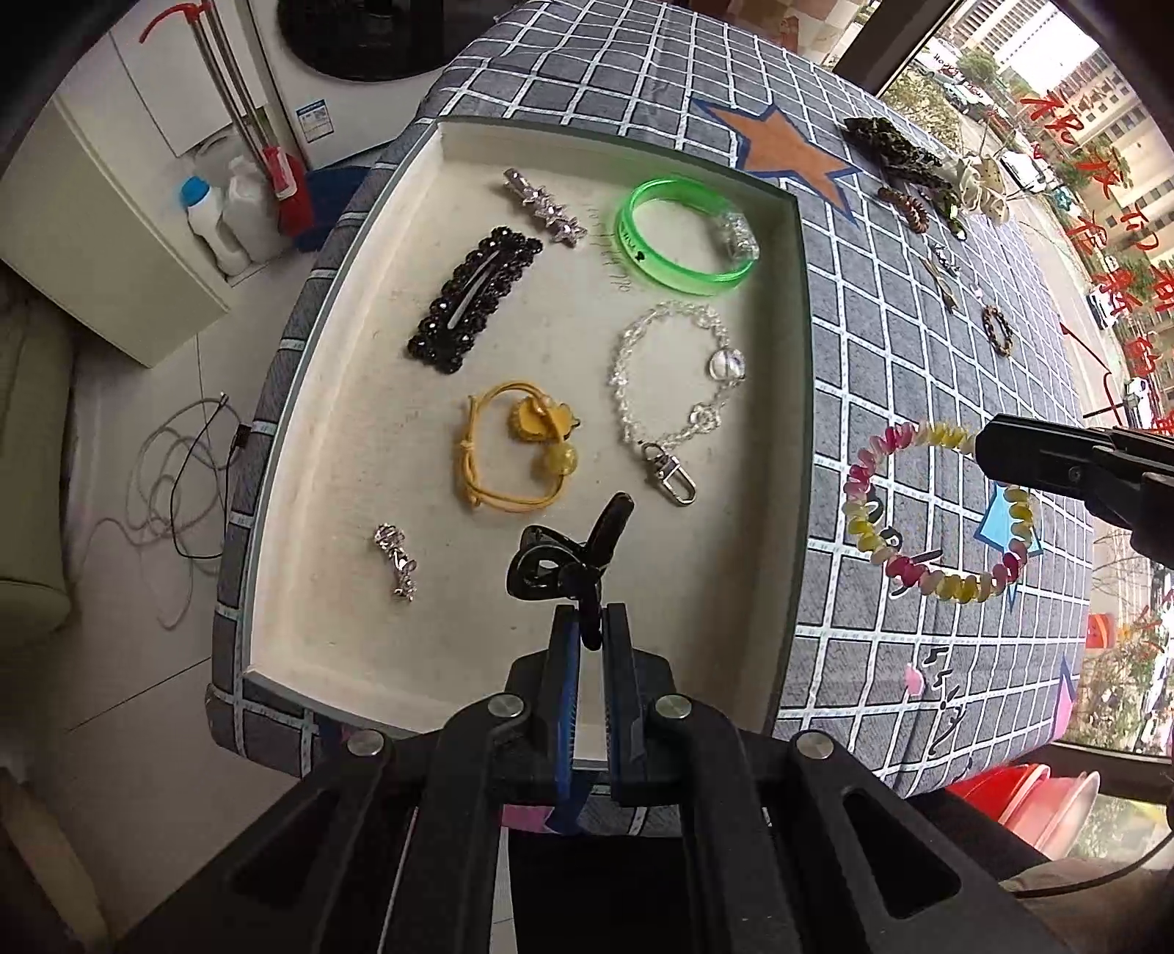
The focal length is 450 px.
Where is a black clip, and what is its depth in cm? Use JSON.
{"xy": [568, 555], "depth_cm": 11.4}
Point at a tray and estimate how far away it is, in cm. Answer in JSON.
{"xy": [796, 412], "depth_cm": 18.7}
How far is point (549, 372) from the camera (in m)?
0.193
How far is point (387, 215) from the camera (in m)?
0.173
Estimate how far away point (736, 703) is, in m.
0.185
